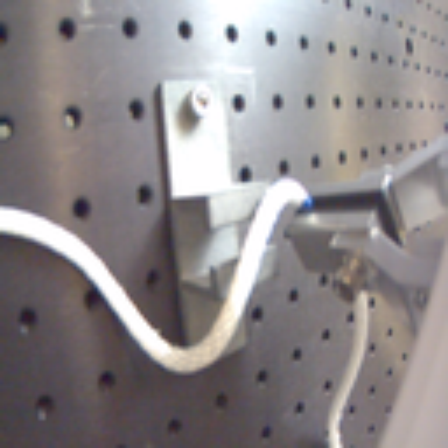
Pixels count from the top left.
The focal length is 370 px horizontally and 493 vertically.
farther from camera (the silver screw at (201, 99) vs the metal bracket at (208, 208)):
The silver screw
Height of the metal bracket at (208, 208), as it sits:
2.8 centimetres
